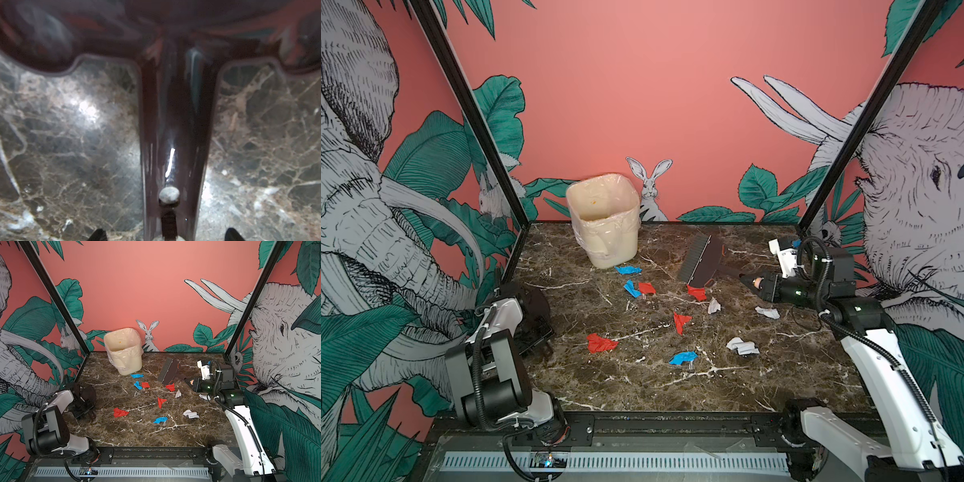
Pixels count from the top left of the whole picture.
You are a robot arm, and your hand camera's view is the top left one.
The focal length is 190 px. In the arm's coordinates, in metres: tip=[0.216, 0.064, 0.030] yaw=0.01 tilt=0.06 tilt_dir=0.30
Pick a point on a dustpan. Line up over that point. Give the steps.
Dustpan: pixel (174, 141)
Spot straight below the gripper: (160, 202)
Gap right in the image: about 0.007 m
Gap up in the image: about 0.039 m
Image right, in the arm's axes = (cos(yaw), sin(yaw)) = (cos(0.01), sin(0.01)) = (1.000, 0.010)
Image up, in the arm's axes = (-sin(yaw), cos(yaw)) = (-0.010, 1.000)
Move = gap right * image right + gap up * image up = 0.007 * (1.000, 0.010) + 0.039 * (-0.010, 1.000) = (0.007, 0.039) m
New position = tip + move = (0.216, 0.064) + (0.007, 0.039) = (0.223, 0.103) m
Distance to move = sqrt(0.007^2 + 0.039^2) = 0.040 m
Lined up before moving (within 0.02 m)? 0.040 >= 0.02, so no
